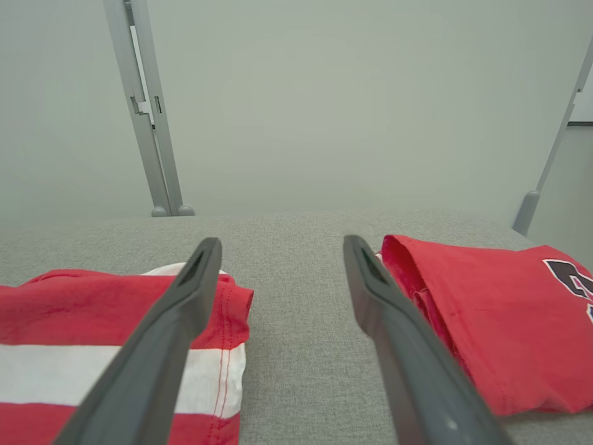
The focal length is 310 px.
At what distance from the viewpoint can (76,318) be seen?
0.18m

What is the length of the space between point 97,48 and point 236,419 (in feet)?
2.36

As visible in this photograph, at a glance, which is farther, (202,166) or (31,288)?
(202,166)

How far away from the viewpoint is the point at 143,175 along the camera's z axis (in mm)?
716

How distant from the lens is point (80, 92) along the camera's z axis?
609mm

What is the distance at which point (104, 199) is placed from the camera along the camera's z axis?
2.394ft

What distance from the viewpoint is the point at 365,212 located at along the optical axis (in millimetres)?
468

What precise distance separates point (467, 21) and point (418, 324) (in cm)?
79.5

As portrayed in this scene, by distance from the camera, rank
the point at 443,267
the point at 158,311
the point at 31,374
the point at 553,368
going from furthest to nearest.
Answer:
the point at 443,267
the point at 553,368
the point at 31,374
the point at 158,311

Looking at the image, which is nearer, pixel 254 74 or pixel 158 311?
pixel 158 311

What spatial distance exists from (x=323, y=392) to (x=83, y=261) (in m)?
0.29

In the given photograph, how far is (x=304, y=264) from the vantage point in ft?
1.09

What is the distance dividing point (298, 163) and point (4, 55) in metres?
0.67

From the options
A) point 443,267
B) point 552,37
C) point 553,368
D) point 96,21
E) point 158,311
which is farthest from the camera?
point 552,37

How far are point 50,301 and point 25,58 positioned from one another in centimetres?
67.4

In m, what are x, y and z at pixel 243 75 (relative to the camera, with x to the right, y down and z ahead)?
(-0.114, -0.311, 0.637)

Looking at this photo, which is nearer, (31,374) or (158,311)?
(158,311)

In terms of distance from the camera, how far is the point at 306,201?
0.80 m

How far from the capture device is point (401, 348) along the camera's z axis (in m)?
0.07

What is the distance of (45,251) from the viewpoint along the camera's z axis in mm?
341

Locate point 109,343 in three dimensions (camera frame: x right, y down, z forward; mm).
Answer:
(-121, 78, 186)

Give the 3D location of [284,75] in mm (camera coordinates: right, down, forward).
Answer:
(-26, -314, 647)

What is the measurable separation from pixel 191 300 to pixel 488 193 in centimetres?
95.6
